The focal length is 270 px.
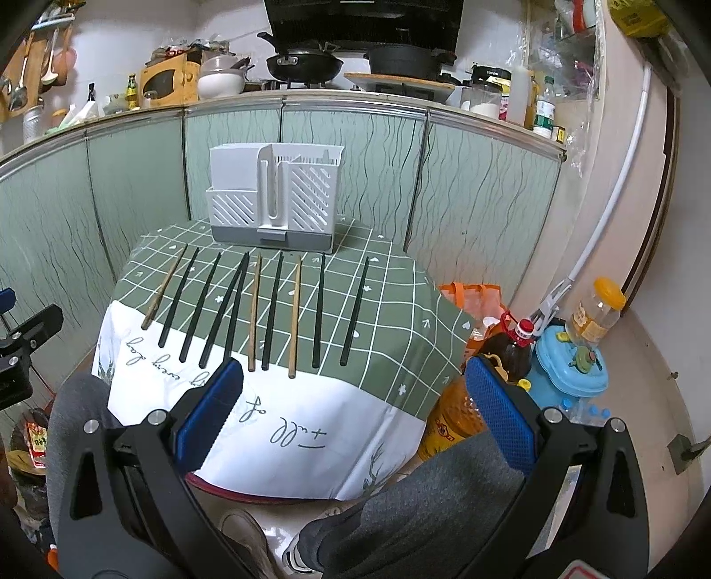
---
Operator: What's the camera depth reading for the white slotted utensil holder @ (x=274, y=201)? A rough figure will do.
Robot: About 44 cm
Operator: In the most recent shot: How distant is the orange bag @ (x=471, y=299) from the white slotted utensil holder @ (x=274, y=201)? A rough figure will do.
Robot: About 62 cm
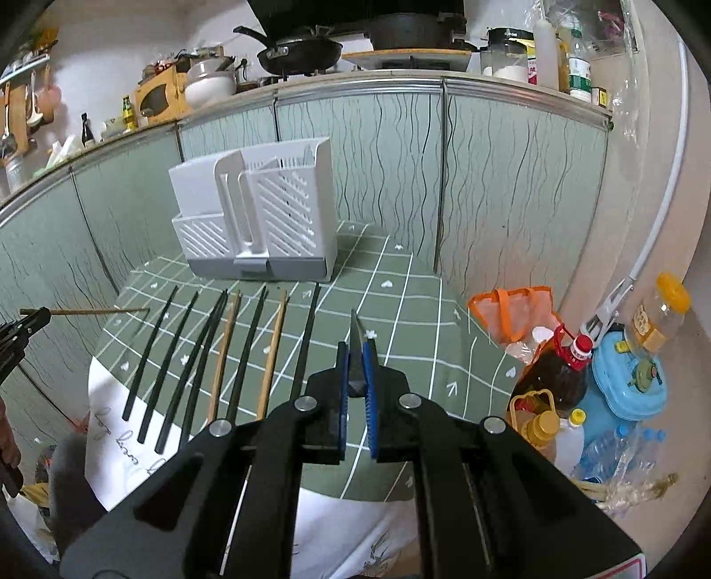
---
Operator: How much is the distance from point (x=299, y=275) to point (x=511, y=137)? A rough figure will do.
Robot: About 55 cm
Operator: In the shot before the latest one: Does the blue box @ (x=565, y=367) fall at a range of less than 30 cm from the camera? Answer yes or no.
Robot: No
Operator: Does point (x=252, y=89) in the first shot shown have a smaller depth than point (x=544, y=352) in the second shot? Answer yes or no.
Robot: No
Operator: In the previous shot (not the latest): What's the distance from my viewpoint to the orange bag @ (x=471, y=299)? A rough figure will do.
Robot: About 77 cm
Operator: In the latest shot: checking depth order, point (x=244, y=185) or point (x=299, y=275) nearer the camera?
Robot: Point (x=244, y=185)
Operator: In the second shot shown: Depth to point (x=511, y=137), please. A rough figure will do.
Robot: About 48 cm
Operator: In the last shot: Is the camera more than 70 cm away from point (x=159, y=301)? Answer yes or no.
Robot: No
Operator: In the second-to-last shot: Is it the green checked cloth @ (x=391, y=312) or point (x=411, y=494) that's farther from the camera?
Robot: The green checked cloth @ (x=391, y=312)
